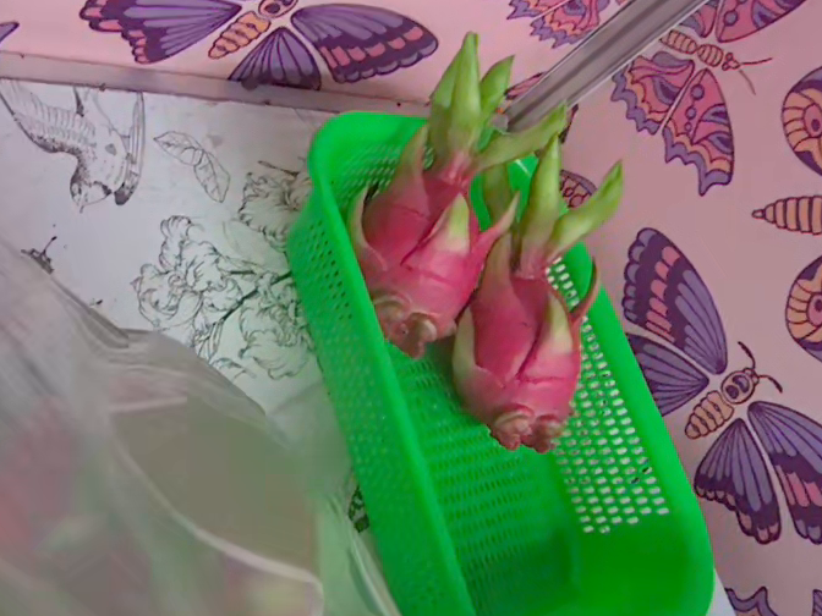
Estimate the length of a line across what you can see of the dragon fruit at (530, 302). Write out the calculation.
Physical size ≈ 18.6 cm
Opposite edges: (497, 440), (561, 174)
Apparent size = √((561 − 497)² + (440 − 174)²) = 274 px
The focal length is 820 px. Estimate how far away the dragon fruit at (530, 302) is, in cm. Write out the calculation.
Distance from the camera = focal length × physical size ÷ apparent size = 820 × 18.6 ÷ 274 = 55.7 cm
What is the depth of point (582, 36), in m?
0.838
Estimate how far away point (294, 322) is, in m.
0.603
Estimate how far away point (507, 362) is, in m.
0.587
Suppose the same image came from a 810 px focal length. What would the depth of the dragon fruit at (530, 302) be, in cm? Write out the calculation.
Distance from the camera = focal length × physical size ÷ apparent size = 810 × 18.6 ÷ 274 = 55.0 cm
